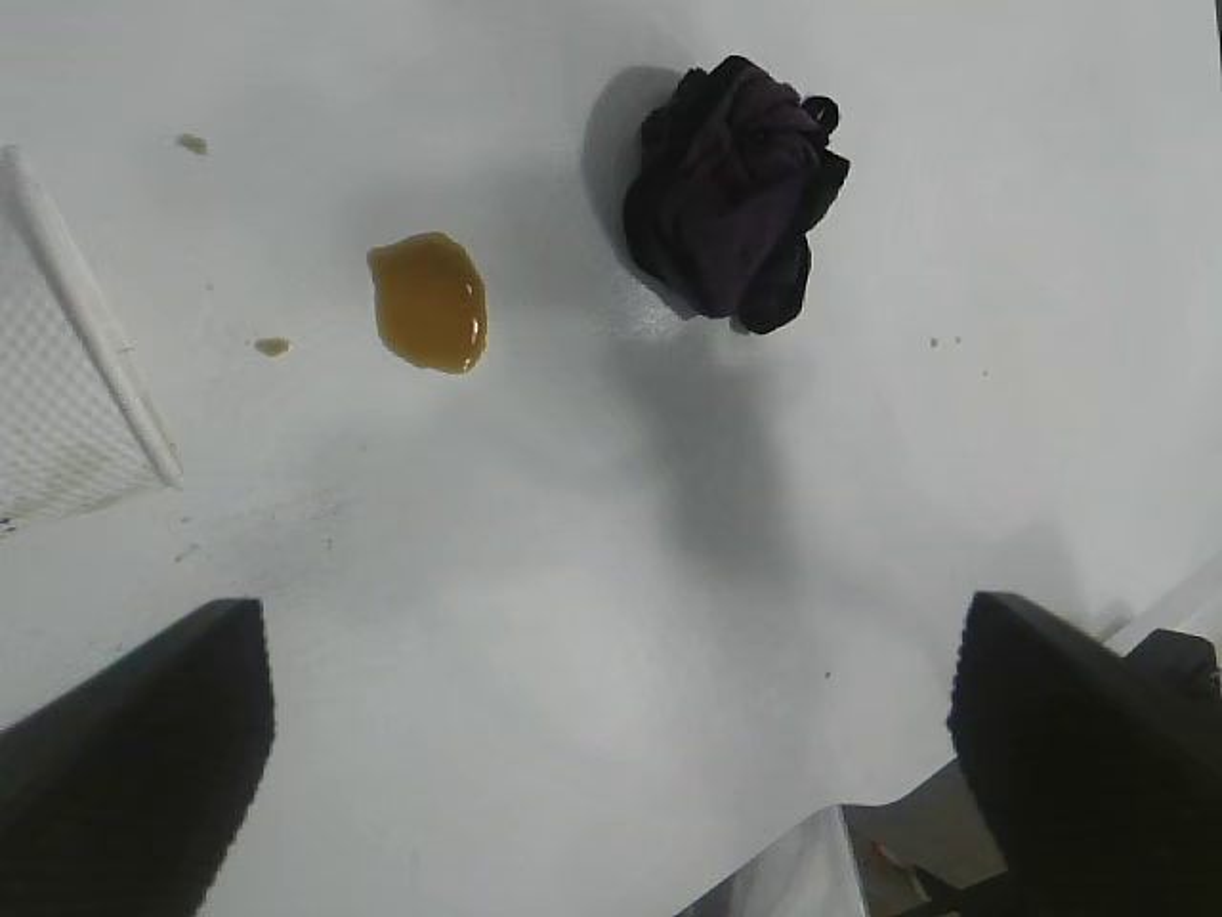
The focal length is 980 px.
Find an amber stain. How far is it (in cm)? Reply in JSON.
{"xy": [426, 277], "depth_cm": 34.4}
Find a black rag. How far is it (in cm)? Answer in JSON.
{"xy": [739, 170], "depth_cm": 35.9}
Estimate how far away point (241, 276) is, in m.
0.321
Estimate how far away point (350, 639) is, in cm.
34.7
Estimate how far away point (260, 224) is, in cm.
32.3
